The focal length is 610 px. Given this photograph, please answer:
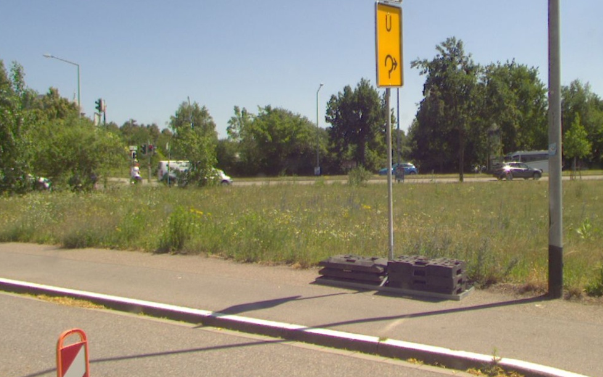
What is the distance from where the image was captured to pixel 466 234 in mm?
10941

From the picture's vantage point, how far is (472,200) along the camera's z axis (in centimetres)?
2362

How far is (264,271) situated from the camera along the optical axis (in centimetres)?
823

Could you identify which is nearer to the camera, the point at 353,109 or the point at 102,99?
the point at 102,99

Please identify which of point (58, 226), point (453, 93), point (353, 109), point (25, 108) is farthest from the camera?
point (353, 109)

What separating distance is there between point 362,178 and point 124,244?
85.0 feet

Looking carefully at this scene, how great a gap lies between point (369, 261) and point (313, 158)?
69063 mm

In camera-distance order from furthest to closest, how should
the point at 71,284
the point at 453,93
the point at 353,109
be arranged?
the point at 353,109, the point at 453,93, the point at 71,284

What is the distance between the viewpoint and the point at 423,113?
147ft

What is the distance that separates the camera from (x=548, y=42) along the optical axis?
6057 mm

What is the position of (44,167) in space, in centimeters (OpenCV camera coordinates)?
(-1060, -86, 2617)

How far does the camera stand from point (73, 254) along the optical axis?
34.2ft

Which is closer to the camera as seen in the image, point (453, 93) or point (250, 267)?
point (250, 267)

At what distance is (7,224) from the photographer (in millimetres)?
12560

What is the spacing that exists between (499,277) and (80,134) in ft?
76.4

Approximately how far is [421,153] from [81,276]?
239 ft

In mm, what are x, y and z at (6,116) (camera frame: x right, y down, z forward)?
(-12267, -2903, 26457)

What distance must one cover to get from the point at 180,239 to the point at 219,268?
1812mm

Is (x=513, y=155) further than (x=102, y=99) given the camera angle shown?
Yes

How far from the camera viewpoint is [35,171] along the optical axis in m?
27.0

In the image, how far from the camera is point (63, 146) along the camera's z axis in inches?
1043

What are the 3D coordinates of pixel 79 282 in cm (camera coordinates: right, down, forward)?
(-283, 115, 811)

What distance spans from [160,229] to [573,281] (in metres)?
8.47
